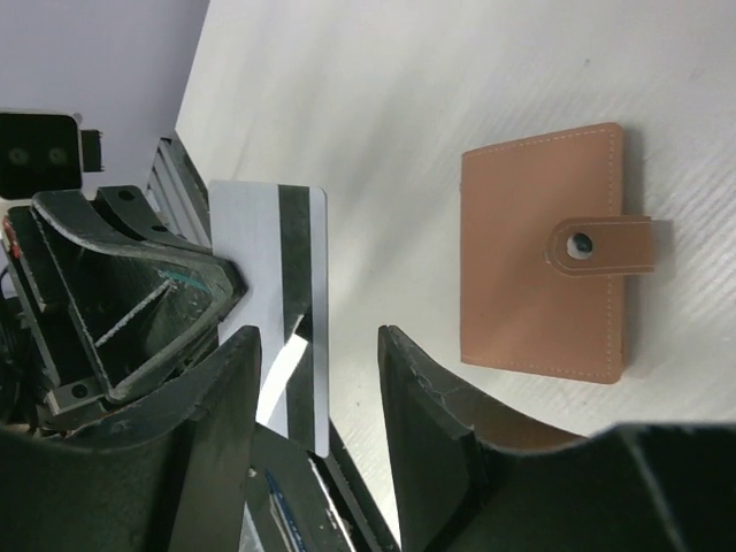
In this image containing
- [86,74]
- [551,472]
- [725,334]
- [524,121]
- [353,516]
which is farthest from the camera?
[86,74]

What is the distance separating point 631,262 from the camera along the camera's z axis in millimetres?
192

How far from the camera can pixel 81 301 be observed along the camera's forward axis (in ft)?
0.651

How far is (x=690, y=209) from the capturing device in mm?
196

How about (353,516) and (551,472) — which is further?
(353,516)

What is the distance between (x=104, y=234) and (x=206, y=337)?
0.070m

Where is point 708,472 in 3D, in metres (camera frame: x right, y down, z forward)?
(0.022, 0.013, 0.034)

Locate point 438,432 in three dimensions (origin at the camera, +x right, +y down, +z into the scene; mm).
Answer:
(10, 23, 73)

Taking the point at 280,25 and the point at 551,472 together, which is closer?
the point at 551,472

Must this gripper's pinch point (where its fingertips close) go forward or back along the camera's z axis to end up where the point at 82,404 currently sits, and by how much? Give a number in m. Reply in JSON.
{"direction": "forward", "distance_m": 0.040}

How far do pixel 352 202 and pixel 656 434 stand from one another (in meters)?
0.315

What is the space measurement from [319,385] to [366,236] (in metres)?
0.191

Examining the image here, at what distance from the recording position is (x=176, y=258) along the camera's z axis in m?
0.177

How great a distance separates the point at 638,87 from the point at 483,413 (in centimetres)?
18.3

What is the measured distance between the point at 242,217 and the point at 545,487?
0.441 feet

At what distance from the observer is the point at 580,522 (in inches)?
1.53

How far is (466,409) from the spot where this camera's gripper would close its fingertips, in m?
0.071

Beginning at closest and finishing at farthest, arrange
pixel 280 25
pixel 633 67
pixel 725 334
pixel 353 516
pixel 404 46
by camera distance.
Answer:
1. pixel 725 334
2. pixel 633 67
3. pixel 404 46
4. pixel 353 516
5. pixel 280 25

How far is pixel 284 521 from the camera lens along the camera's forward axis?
394mm

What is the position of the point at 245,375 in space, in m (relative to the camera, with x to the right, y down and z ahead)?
(-0.028, 0.023, 0.112)

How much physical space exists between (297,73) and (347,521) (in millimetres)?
340

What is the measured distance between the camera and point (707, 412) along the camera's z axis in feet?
0.628

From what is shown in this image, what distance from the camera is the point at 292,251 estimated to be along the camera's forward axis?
0.148 meters

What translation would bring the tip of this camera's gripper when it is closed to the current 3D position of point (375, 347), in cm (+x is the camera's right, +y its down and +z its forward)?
(1.9, 3.0, 17.7)

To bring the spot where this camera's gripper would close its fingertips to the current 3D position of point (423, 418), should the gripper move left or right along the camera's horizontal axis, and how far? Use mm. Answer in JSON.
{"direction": "right", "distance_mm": 24}

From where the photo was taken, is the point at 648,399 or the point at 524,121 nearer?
the point at 648,399

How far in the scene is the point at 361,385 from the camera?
0.334 meters
